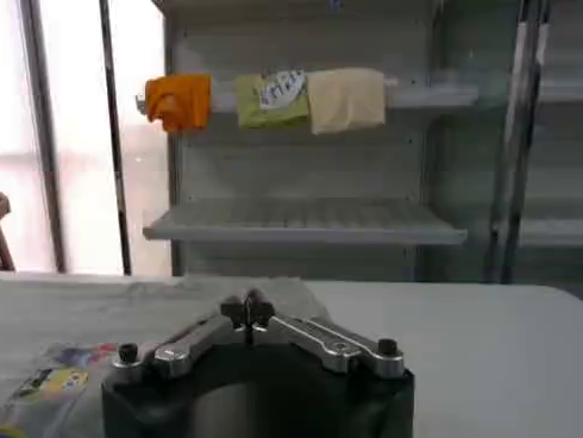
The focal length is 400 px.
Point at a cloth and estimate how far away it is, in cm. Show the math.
Location: (345, 91)
Opposite edges: (310, 103), (385, 95)
Apparent size = √((385 − 310)² + (103 − 95)²) = 75 px
True size ≈ 18.9 cm
Distance from the camera = focal length × true size / apparent size = 400 × 18.9 / 75 = 100.8 cm
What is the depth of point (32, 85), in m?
1.785
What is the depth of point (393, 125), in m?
1.361
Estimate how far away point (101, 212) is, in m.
1.863
